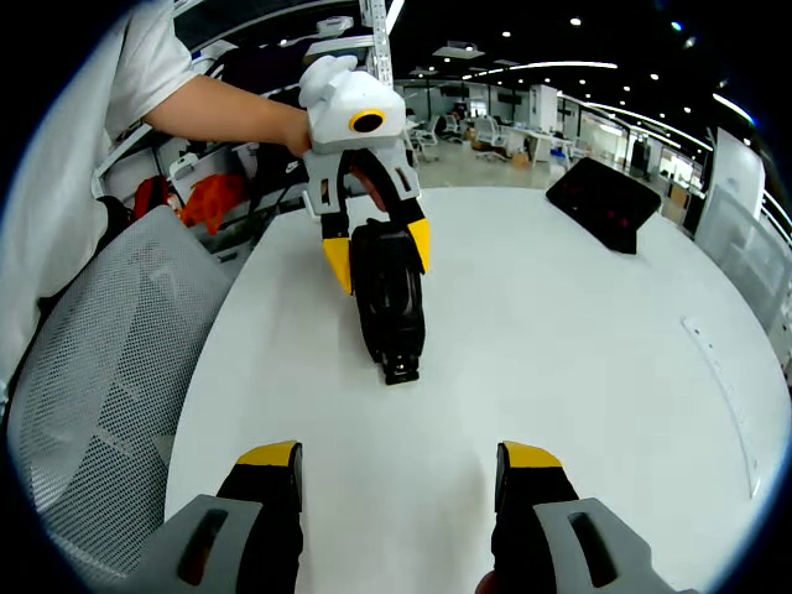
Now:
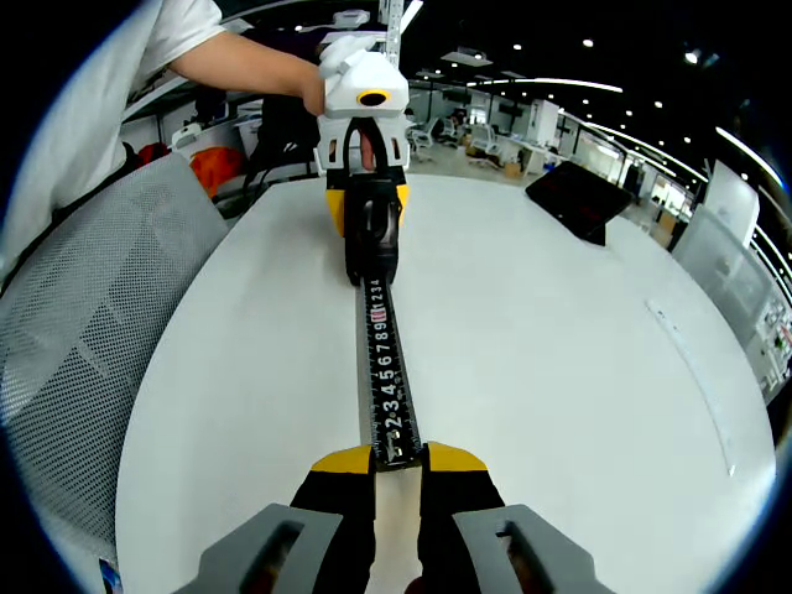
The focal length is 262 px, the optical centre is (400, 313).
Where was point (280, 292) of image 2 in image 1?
[296, 370]
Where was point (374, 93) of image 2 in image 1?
[368, 114]
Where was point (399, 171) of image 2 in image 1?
[412, 205]
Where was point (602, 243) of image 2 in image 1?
[632, 251]
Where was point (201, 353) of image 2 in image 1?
[224, 447]
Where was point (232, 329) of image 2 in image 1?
[251, 419]
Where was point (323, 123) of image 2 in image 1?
[311, 160]
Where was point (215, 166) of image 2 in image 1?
[217, 195]
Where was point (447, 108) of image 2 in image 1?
[446, 104]
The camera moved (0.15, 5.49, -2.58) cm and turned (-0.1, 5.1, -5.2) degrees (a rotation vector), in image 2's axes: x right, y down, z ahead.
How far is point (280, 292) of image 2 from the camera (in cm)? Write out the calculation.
In image 1: (296, 370)
Lens distortion: too large to triangulate
Estimated depth: about 21.3 cm
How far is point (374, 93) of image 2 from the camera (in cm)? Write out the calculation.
In image 1: (368, 114)
Lens distortion: too large to triangulate
Estimated depth: about 16.7 cm
